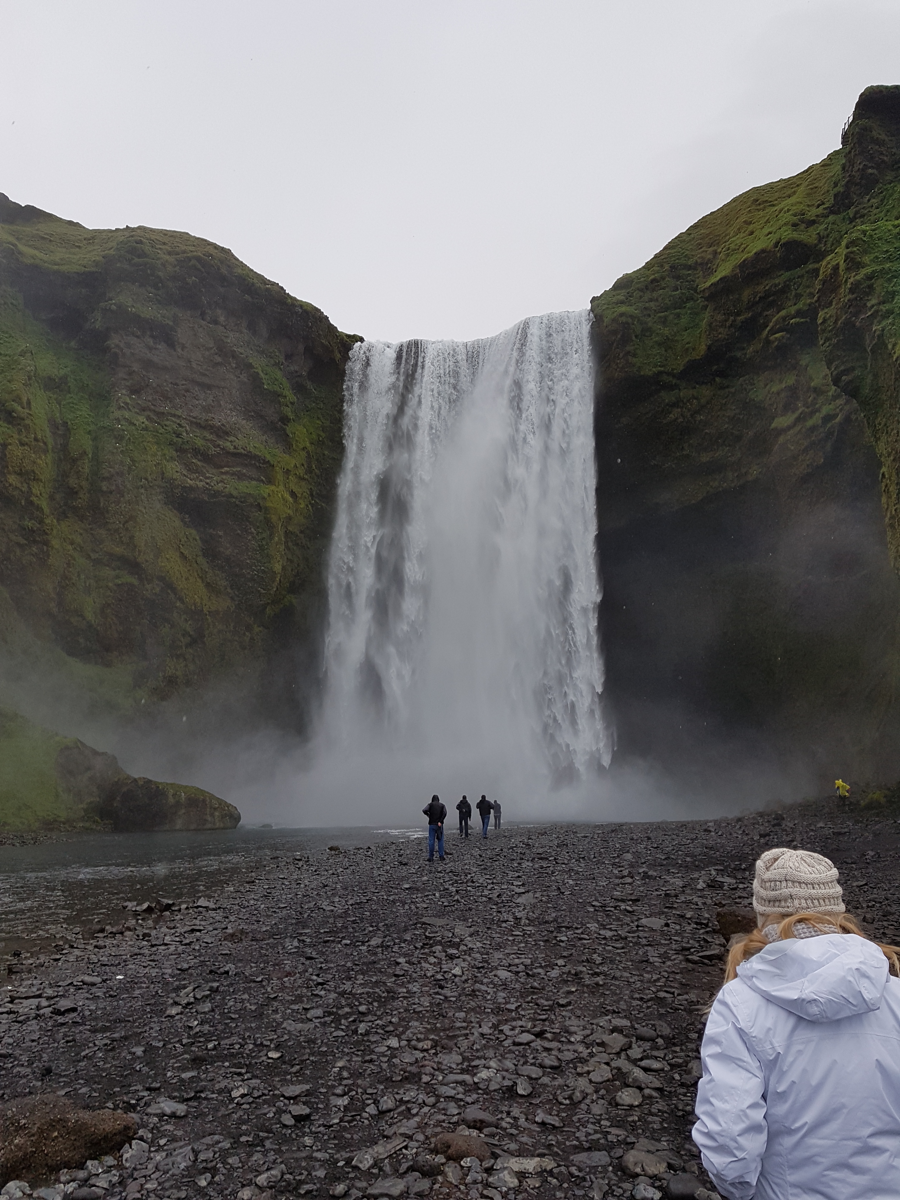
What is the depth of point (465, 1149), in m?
4.230
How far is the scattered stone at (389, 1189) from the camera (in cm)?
391.2
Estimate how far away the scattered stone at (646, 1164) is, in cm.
401.2
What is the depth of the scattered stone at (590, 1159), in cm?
409.4
